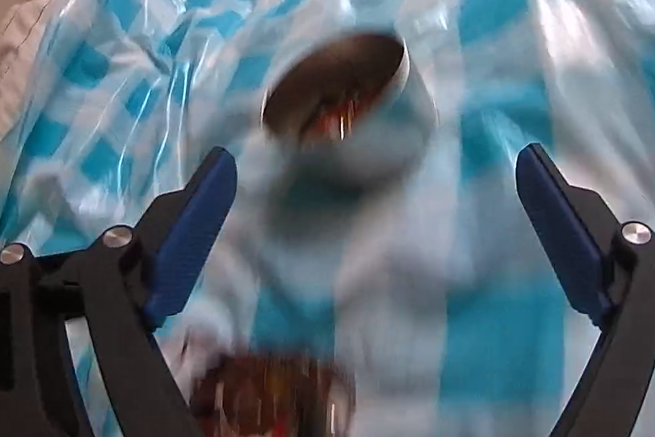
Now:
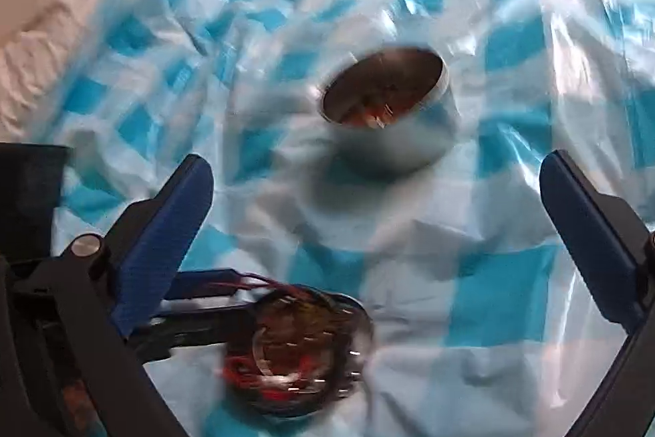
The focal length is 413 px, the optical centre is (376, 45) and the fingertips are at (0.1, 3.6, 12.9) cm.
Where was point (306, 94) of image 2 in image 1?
[259, 104]
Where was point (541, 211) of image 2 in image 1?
[523, 211]
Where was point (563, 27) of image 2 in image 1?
out of view
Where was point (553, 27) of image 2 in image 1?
out of view
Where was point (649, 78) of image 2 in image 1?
out of view
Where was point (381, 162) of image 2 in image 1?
[344, 177]
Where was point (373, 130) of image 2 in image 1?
[330, 139]
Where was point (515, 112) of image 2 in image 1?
[503, 92]
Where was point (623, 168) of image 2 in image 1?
[647, 147]
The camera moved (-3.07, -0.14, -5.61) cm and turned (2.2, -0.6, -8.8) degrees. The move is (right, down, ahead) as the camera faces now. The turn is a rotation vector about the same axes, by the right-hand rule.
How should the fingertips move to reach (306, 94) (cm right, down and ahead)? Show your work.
Same point in image 1: (259, 104)
Lens distortion: small
Without the rotation = (259, 104) rotated by (-2.2, 0.6, 8.8) degrees = (254, 102)
Parallax in x = 254 - 306 = -52 px
Pixels from centre = 254 - 376 = -122 px
Depth = (focal length * move right - pixels from centre * move ahead) / parallax = (413 * (-3.07) - (-122) * (-5.61)) / (-52) = (-1267.91 - 684.42) / (-52) = -1952.33 / (-52) = 37.5 cm
Right of the camera ≈ -6.5 cm
Down from the camera ≈ 4.4 cm
From the fingertips = (right, down, depth) - fingertips = (-6.5, 4.4, 37.5) - (0.1, 3.6, 12.9) = (-6.6, 0.8, 24.6) cm
Would closing now pinch that exact spot? no
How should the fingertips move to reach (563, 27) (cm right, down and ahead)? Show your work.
Same point in image 1: out of view, so can't triangulate
Depth by eye ≈ 32.0 cm
Right of the camera ≈ 15.6 cm
Down from the camera ≈ -1.6 cm
From the fingertips = (right, down, depth) - fingertips = (15.6, -1.6, 32.0) - (0.1, 3.6, 12.9) = (15.5, -5.2, 19.1) cm
Would closing now pinch that exact spot? no
